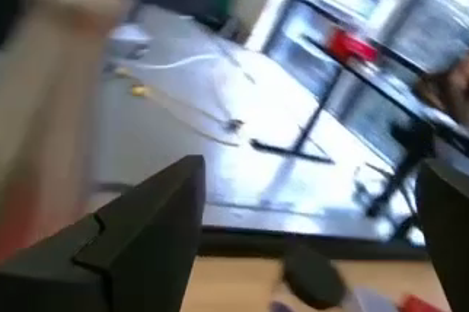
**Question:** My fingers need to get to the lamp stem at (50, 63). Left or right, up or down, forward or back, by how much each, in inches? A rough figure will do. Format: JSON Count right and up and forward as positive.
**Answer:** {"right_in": -3, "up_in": 1, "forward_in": 2}

